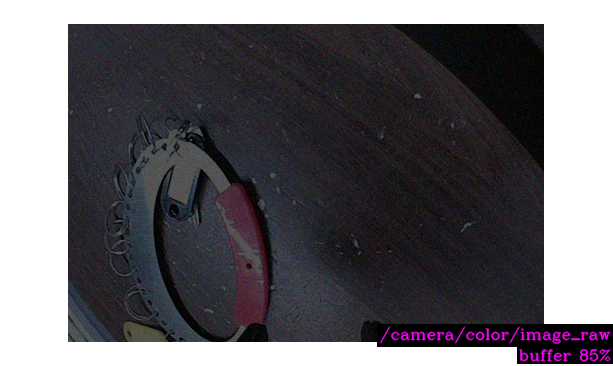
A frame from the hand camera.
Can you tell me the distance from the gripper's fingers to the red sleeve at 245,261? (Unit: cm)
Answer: 5.7
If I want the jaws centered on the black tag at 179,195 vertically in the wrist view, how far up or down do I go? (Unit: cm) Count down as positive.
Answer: -2.6
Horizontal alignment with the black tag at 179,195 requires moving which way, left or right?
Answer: left
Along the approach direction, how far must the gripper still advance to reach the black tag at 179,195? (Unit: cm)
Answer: 6.2
